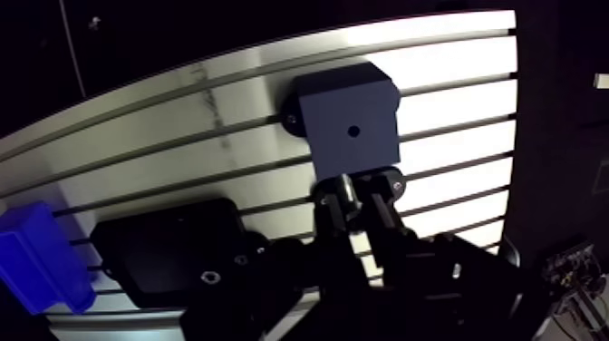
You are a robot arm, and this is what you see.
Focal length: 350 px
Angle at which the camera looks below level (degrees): 61°
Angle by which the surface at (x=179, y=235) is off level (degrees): 2°
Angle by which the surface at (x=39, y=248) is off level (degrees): 88°
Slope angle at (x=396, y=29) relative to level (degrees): 0°
